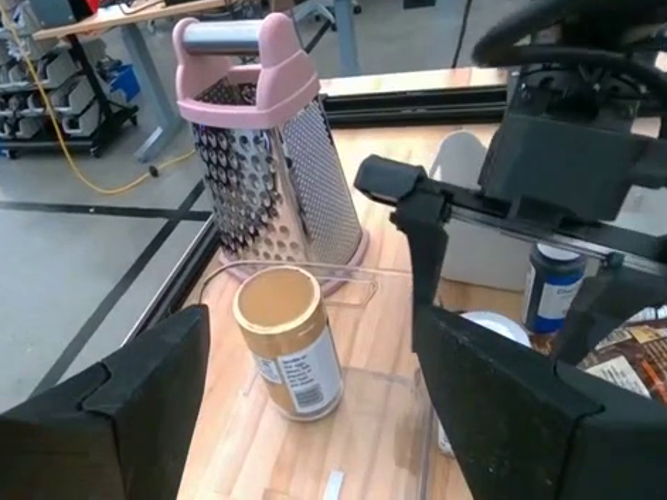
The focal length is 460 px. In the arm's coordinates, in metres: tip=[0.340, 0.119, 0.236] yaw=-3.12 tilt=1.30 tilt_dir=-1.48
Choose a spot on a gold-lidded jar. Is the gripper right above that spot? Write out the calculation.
Gold-lidded jar: at (293, 337)
Where the gripper would land: below the picture
Offset right in the picture ≈ -0.028 m
Offset up in the picture ≈ 0.118 m
Picture right, in the arm's axes = (cos(yaw), sin(yaw)) = (cos(-3.12), sin(-3.12)) = (-1.000, -0.022)
Picture up, in the arm's axes = (-sin(yaw), cos(yaw)) = (0.022, -1.000)
Move = offset right * picture right + offset up * picture up = -0.028 * (-1.000, -0.022) + 0.118 * (0.022, -1.000) = (0.031, -0.117) m
New position = tip + move = (0.340, 0.119) + (0.031, -0.117) = (0.371, 0.002) m
Length of the move = sqrt(0.031^2 + (-0.117)^2) = 0.121 m
Lined up (within 0.02 m)? 0.121 >= 0.02, so no
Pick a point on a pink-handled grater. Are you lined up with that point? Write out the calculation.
Pink-handled grater: at (271, 146)
Where the gripper would land: below the picture
Offset right in the picture ≈ -0.027 m
Offset up in the picture ≈ 0.258 m
Picture right, in the arm's axes = (cos(yaw), sin(yaw)) = (cos(-3.12), sin(-3.12)) = (-1.000, -0.022)
Picture up, in the arm's axes = (-sin(yaw), cos(yaw)) = (0.022, -1.000)
Move = offset right * picture right + offset up * picture up = -0.027 * (-1.000, -0.022) + 0.258 * (0.022, -1.000) = (0.033, -0.257) m
New position = tip + move = (0.340, 0.119) + (0.033, -0.257) = (0.373, -0.138) m
Length of the move = sqrt(0.033^2 + (-0.257)^2) = 0.259 m
Lined up (within 0.02 m)? 0.259 >= 0.02, so no
